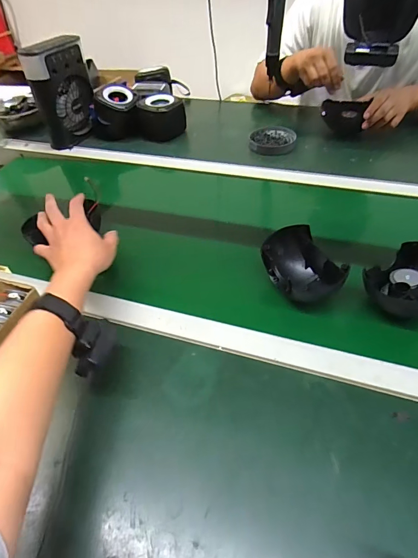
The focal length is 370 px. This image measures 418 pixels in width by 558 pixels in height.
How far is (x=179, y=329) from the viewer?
52.4 centimetres

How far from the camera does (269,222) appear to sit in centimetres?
114.8

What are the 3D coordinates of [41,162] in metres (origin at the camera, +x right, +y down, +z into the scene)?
(-0.469, -0.325, 1.024)

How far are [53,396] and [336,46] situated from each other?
1073 mm

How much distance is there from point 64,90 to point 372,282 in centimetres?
85.8

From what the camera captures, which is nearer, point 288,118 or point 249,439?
point 249,439

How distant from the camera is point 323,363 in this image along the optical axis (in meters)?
0.47

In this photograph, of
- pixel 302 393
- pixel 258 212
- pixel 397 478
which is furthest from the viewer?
pixel 258 212

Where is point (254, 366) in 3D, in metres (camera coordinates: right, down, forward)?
(0.059, 0.114, 0.477)

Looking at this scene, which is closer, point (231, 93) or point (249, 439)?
point (249, 439)

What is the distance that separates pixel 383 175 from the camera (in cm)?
99.9

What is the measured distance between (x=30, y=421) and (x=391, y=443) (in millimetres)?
375

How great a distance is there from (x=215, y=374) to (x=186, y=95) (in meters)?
1.01

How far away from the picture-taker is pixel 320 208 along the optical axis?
1.08 metres

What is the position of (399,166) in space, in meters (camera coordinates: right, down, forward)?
(0.510, -0.299, 0.979)

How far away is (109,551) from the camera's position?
352 mm

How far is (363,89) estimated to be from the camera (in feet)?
3.35

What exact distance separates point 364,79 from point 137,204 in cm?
75.1

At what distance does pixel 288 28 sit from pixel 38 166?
0.79 metres

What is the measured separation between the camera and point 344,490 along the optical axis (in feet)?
1.24

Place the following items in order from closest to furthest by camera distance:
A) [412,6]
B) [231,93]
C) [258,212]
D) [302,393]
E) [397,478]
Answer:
[397,478]
[302,393]
[412,6]
[258,212]
[231,93]

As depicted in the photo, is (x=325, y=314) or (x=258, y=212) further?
(x=258, y=212)

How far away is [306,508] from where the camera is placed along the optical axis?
367 mm
